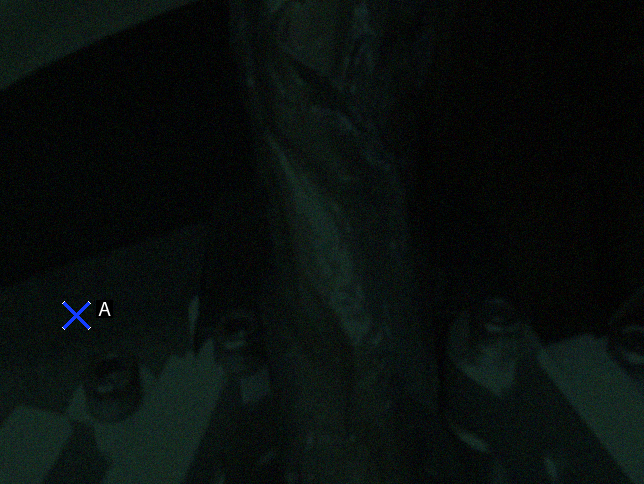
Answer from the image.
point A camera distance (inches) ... 10
